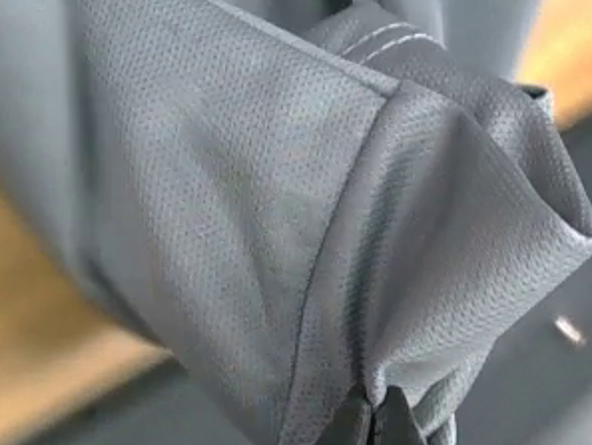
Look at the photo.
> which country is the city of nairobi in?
nairobi is in kenya.
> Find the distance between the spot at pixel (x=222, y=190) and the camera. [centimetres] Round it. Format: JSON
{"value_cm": 18}
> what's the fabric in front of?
it's in front of a blurry background with tan and dark grey areas.
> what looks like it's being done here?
it looks like a gripper is grabbing or handling a piece of fabric.
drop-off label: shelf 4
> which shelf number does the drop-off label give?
the label says shelf 4.
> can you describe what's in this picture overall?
it's a close-up of grey, finely textured fabric with seams and folds, bunched together near the bottom where something dark pinches it. the background is blurry, with tan and dark grey areas. there's also a small pale object off to the right.
